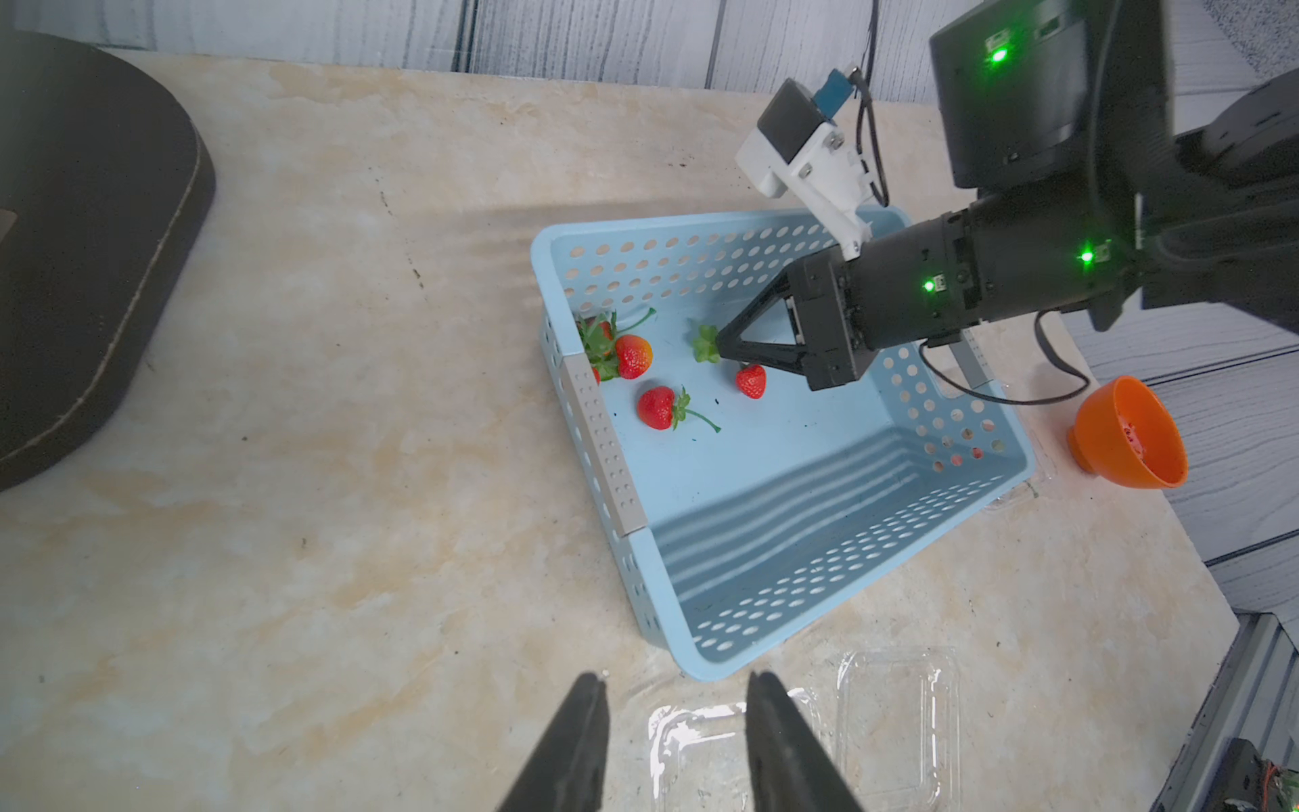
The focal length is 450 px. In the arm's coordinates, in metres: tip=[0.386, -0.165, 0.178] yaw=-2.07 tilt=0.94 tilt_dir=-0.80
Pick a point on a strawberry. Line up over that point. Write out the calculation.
Strawberry: at (751, 379)
Where the gripper would land: (539, 650)
Error right in the image ~ 0.126 m
Error up in the image ~ 0.160 m
Image right, in the arm's axes = (cos(yaw), sin(yaw)) = (cos(-2.07), sin(-2.07)) = (-0.479, -0.878)
Image up, in the arm's axes = (-sin(yaw), cos(yaw)) = (0.878, -0.479)
Move = error right * image right + error up * image up = 0.126 * (-0.479, -0.878) + 0.160 * (0.878, -0.479) = (0.080, -0.187) m
Target = tip + move = (0.386, -0.165) + (0.080, -0.187) = (0.466, -0.352) m
Length of the move = sqrt(0.080**2 + (-0.187)**2) = 0.203 m
Already lined up (within 0.02 m)? 0.203 >= 0.02, so no
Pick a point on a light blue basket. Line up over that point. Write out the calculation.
Light blue basket: at (755, 520)
Where the gripper would land: (539, 650)
Error right in the image ~ 0.132 m
Error up in the image ~ 0.072 m
Image right, in the arm's axes = (cos(yaw), sin(yaw)) = (cos(-2.07), sin(-2.07)) = (-0.479, -0.878)
Image up, in the arm's axes = (-sin(yaw), cos(yaw)) = (0.878, -0.479)
Move = error right * image right + error up * image up = 0.132 * (-0.479, -0.878) + 0.072 * (0.878, -0.479) = (0.000, -0.150) m
Target = tip + move = (0.386, -0.165) + (0.000, -0.150) = (0.386, -0.315) m
Length of the move = sqrt(0.000**2 + (-0.150)**2) = 0.150 m
Already lined up (within 0.02 m)? 0.150 >= 0.02, so no
